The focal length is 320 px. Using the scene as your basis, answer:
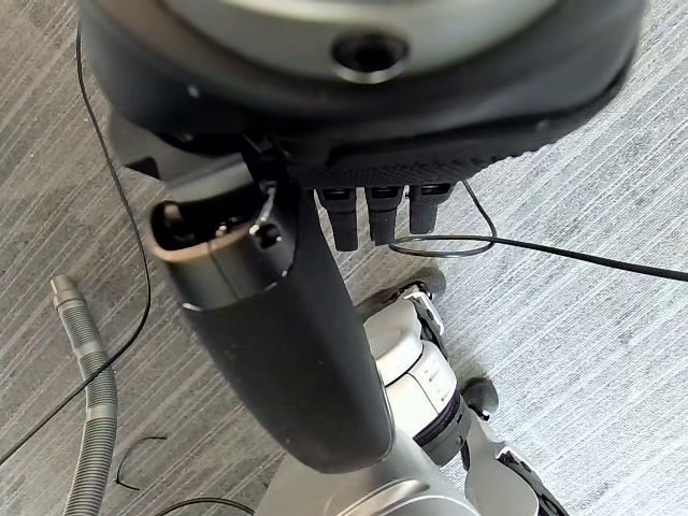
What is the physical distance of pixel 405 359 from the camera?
29.6 cm

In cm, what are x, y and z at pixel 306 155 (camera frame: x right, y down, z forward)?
(-0.7, -2.2, 6.2)

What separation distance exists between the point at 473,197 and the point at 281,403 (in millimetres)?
584

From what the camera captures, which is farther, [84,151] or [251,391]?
[84,151]

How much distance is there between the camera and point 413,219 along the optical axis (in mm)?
143

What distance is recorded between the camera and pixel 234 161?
6.2 centimetres

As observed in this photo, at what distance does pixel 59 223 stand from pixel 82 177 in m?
0.110

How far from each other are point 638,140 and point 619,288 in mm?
257

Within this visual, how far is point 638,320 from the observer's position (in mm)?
584

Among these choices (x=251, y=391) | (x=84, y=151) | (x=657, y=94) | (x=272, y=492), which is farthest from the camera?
(x=84, y=151)

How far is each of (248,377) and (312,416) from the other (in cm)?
2.2

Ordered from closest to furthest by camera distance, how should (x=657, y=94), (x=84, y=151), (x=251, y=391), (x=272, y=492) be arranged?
(x=251, y=391) → (x=272, y=492) → (x=657, y=94) → (x=84, y=151)

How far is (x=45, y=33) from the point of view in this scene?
0.628 metres

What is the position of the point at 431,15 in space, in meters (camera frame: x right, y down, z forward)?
(0.011, -0.032, 0.042)

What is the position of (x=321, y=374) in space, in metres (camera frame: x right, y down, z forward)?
(-0.005, 0.027, 0.082)

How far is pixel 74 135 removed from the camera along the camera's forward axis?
0.647 metres

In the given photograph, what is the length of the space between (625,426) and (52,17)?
1355mm

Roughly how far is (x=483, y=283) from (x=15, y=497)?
122.2 cm

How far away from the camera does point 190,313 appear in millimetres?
69

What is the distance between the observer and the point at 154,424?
70.9 centimetres

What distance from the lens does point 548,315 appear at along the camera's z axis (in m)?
0.599

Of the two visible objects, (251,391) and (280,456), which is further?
(280,456)

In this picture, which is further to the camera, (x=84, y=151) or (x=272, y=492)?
(x=84, y=151)
